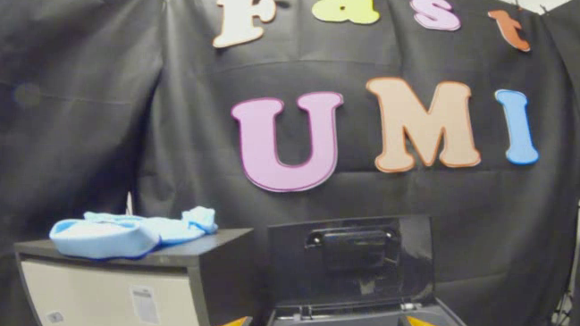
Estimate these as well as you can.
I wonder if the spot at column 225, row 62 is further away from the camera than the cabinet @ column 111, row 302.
Yes

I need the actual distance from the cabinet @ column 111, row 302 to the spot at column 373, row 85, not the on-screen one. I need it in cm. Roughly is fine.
80

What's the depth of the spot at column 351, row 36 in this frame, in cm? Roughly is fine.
82

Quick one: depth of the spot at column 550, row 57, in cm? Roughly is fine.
77

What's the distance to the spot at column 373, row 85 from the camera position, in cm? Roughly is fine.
77

